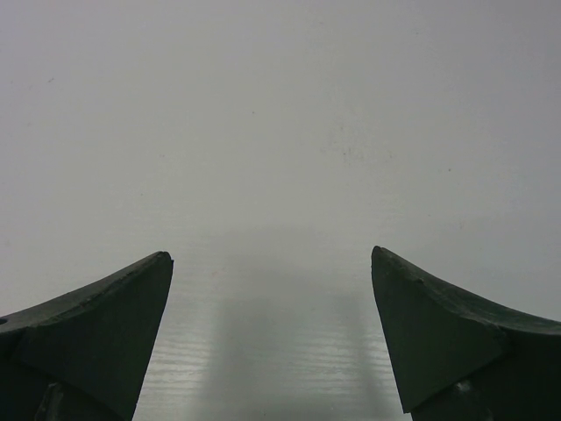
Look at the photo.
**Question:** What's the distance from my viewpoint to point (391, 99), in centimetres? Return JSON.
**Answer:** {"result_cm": 26.2}

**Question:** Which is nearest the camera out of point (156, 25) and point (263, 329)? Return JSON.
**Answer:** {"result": "point (263, 329)"}

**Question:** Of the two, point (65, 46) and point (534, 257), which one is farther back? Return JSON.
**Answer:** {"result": "point (65, 46)"}

